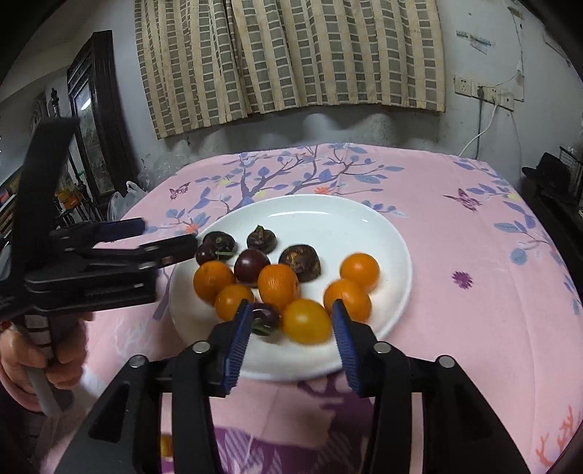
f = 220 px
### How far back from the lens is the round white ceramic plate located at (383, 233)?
Depth: 24.1 cm.

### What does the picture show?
A white dish of orange and dark round fruit-like items sits on a pink patterned tablecloth, with black gripper parts in front of it.

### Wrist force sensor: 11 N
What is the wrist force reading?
11 N

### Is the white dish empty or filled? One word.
Filled

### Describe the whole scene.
A table covered with a pink cloth printed with branches, leaves and flowers holds a large white dish of orange and dark brown round items. Black gripper fingers reach in from the bottom, and a hand holds a black device at the left. Behind the table are a short checked curtain, a pale wall with sockets and cables, and a dark-framed mirror or door.

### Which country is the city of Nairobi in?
Kenya

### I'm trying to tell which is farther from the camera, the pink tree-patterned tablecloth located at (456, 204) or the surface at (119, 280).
Probably the pink tree-patterned tablecloth located at (456, 204).

